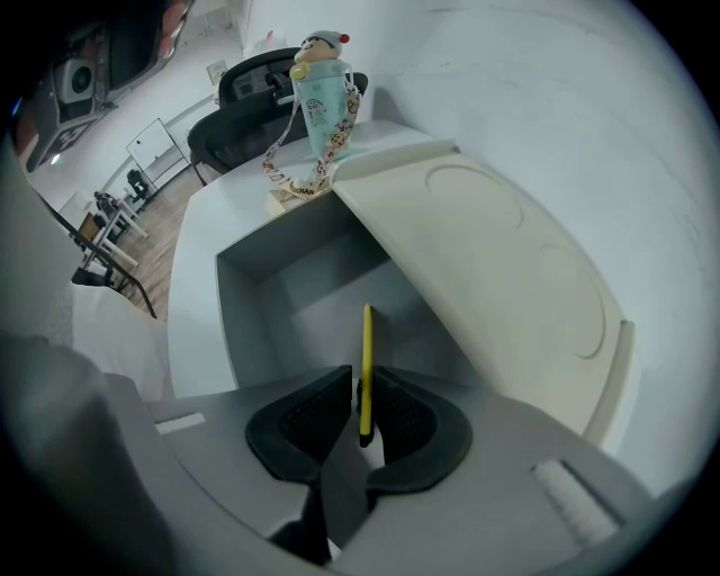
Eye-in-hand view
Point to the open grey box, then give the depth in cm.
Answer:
<298, 282>, 15 cm
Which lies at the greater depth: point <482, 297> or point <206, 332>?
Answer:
point <206, 332>
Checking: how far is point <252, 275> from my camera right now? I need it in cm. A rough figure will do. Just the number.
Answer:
14
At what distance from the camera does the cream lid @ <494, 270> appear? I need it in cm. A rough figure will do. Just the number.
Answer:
8
